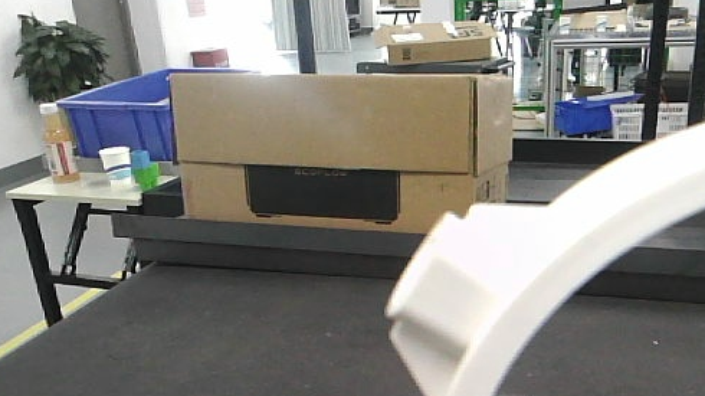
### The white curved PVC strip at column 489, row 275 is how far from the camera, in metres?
Its depth is about 0.089 metres.

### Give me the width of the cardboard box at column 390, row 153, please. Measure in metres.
About 0.212 metres, judging by the image.

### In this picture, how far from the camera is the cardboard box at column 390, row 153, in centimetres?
98.0 centimetres from the camera.

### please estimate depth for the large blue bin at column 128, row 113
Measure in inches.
It's about 65.9 inches away.

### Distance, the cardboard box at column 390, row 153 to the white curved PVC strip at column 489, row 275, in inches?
About 35.6 inches apart.

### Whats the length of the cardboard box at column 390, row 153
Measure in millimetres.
About 490 millimetres, I think.

